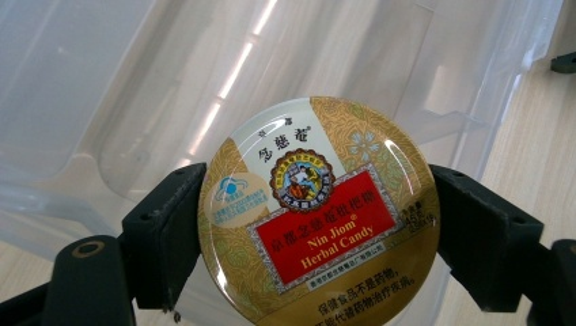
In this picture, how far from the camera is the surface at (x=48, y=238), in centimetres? Its depth is about 18.9 cm.
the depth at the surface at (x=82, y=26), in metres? 0.207 m or so.
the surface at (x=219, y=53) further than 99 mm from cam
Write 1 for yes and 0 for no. 1
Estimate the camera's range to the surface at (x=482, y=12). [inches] Its depth is about 8.9 in.
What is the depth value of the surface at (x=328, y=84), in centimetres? The camera is 21.2 cm from the surface at (x=328, y=84).
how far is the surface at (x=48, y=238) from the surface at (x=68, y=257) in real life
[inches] Approximately 6.7 in.
